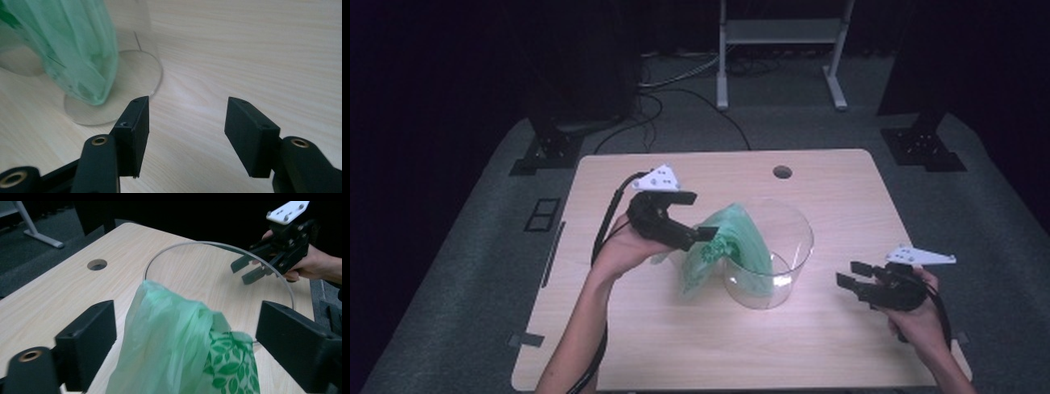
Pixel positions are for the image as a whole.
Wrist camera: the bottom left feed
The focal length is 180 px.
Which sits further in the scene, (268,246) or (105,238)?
(105,238)

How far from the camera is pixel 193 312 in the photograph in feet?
0.48

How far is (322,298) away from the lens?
137.1cm

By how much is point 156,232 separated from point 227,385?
0.55 meters

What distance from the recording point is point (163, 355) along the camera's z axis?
0.13 meters

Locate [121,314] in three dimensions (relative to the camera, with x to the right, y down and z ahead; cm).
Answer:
(-9.9, 3.4, 35.0)

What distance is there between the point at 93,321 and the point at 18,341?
0.33 m

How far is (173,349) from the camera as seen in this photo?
0.427ft

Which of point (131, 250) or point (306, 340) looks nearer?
point (306, 340)

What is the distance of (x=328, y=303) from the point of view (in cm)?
132.5

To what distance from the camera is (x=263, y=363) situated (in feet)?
0.98

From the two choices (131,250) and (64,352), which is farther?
(131,250)

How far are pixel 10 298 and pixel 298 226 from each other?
570 millimetres

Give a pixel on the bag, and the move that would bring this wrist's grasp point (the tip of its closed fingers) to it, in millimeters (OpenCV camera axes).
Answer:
(177, 355), offset (-5, 35, 14)

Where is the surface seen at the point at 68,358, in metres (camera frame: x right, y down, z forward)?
(-0.038, 0.023, 0.064)

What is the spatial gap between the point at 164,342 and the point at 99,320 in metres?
0.07

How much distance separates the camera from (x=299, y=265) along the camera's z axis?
0.33 metres

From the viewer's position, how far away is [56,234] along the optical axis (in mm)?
1803
